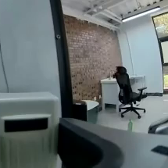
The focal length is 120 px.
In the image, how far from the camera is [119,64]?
5180 millimetres

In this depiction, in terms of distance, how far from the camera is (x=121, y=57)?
5.43m

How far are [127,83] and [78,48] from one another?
4.796ft

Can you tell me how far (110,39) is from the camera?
469.4 cm

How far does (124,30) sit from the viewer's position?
5.11m

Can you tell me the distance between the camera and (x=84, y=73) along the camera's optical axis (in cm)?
316.7

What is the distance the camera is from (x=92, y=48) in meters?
3.58

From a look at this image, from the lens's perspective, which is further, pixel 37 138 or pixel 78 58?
pixel 78 58

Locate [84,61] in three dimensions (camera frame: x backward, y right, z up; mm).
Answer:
(-3211, 35, 583)

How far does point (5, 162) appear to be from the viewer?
71 millimetres

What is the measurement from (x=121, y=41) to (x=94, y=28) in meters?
1.94

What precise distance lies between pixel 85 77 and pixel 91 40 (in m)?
1.17

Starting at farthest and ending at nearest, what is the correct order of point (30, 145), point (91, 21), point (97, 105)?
point (91, 21)
point (97, 105)
point (30, 145)

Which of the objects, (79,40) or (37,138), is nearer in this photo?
(37,138)

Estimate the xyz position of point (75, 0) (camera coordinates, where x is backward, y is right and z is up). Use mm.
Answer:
(-2852, -50, 2237)

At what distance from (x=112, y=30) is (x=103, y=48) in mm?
1450

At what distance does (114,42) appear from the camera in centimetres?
498.8

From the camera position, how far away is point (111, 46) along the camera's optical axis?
469.3cm

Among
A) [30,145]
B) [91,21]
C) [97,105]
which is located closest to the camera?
[30,145]

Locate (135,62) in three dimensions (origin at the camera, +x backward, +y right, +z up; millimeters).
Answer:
(-5195, 2147, 781)

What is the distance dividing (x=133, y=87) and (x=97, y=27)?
2482 millimetres

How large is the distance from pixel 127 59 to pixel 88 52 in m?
2.59
